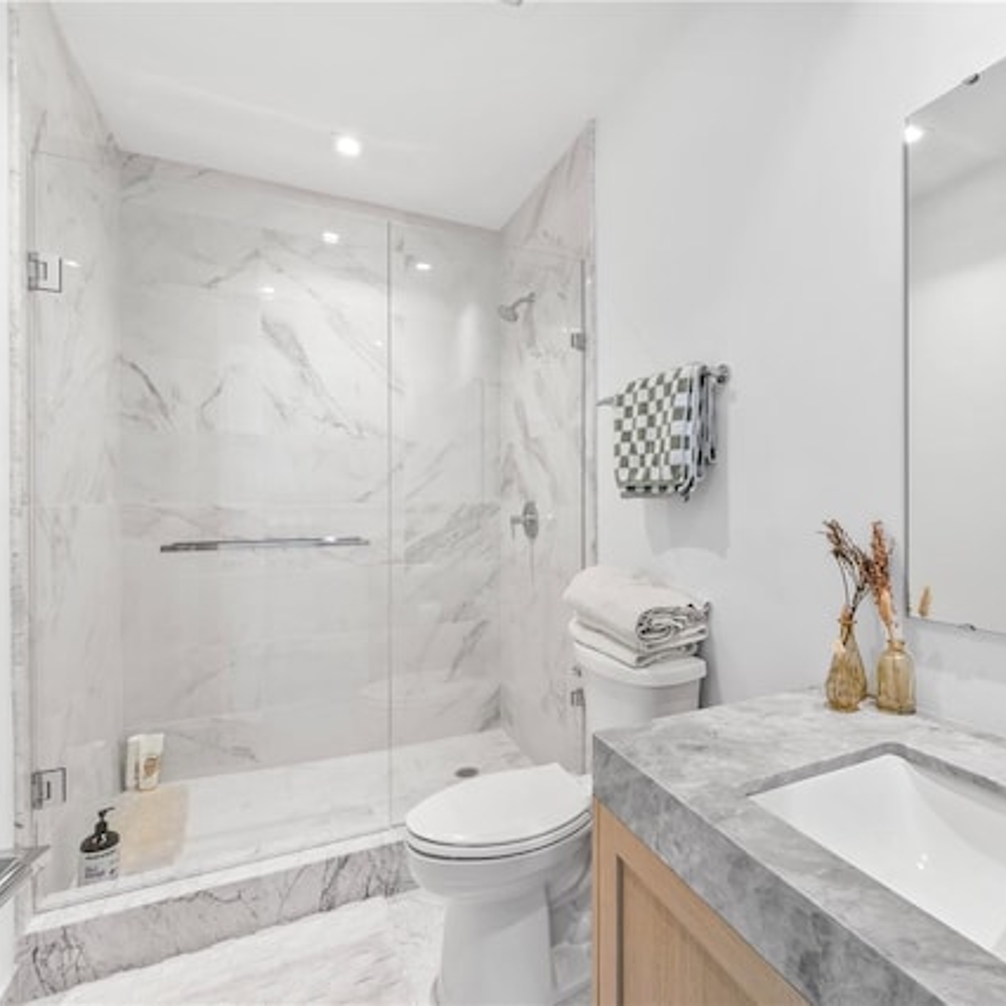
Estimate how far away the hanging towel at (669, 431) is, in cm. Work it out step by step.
Opposite edges: (680, 366), (680, 498)
Real span: about 33.0 cm
Span in pixels = 498 - 366 = 132 px
Focal length: about 640 px
Distance from the camera = focal length * real span / span in pixels = 640 * 33.0 / 132 = 160.0 cm
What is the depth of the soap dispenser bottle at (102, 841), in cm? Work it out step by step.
Opposite edges: (101, 808), (101, 881)
Real span: about 20.2 cm
Span in pixels = 881 - 808 = 73 px
Distance from the camera = focal length * real span / span in pixels = 640 * 20.2 / 73 = 177.1 cm
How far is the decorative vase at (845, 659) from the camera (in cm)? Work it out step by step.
Opposite edges: (845, 606), (845, 712)
Real span: about 18.4 cm
Span in pixels = 712 - 606 = 106 px
Distance from the camera = focal length * real span / span in pixels = 640 * 18.4 / 106 = 111.1 cm
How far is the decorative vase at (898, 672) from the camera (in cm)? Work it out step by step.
Opposite edges: (898, 639), (898, 714)
Real span: about 12.6 cm
Span in pixels = 714 - 639 = 75 px
Distance from the camera = focal length * real span / span in pixels = 640 * 12.6 / 75 = 107.5 cm
